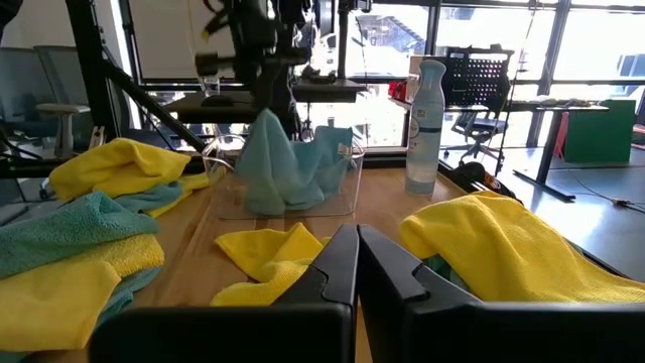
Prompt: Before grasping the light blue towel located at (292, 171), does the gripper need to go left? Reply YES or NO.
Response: YES

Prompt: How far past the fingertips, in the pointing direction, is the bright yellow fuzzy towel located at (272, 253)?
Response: around 0.263 m

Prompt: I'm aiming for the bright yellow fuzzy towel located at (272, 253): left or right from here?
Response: left

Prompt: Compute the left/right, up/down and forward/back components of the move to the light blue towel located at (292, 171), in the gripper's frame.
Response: 0.067 m left, 0.110 m down, 0.392 m forward

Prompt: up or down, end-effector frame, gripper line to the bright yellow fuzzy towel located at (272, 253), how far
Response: 0.176 m down

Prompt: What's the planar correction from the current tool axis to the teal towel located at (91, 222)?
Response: 0.250 m left, 0.097 m down

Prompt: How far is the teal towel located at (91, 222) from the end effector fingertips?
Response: around 0.332 m

